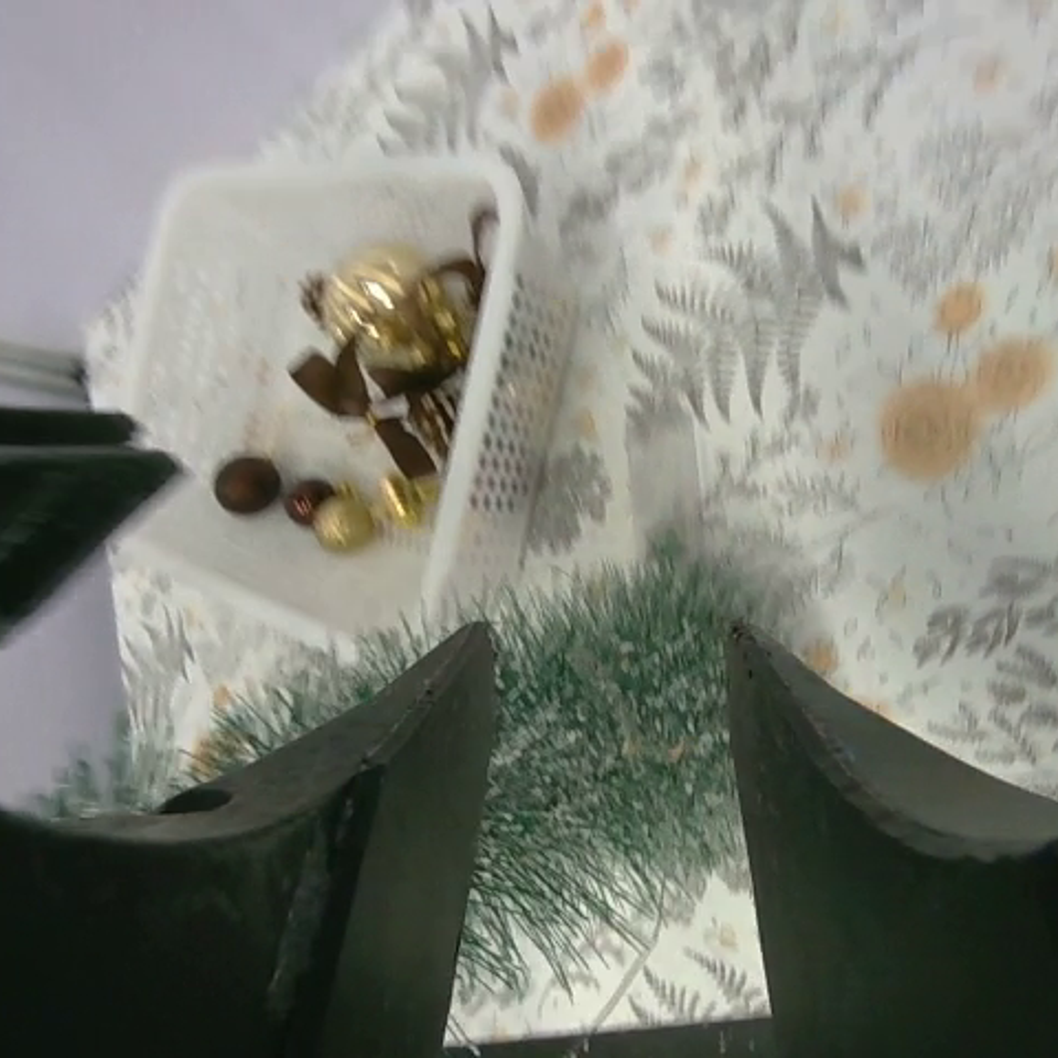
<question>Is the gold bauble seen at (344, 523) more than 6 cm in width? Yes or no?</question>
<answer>No.</answer>
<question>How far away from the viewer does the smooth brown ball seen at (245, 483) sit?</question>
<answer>The depth is 62.0 cm.</answer>
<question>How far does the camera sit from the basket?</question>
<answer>Around 61.7 cm.</answer>
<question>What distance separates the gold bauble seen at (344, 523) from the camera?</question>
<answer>56.6 cm, roughly.</answer>
